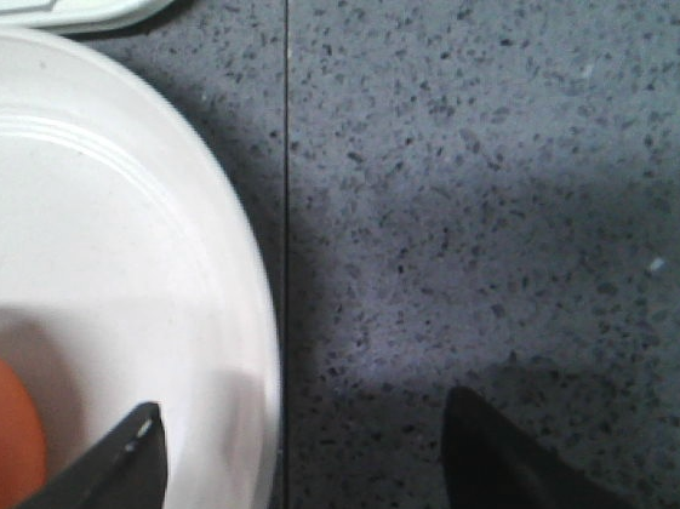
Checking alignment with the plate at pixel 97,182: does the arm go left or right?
left
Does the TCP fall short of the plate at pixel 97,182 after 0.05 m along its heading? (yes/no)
yes
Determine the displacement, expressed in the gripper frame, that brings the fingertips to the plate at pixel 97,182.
left: 0.060 m, then up: 0.037 m, then forward: 0.067 m
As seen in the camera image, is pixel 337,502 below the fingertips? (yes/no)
yes
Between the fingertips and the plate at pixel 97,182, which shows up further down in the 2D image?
the fingertips
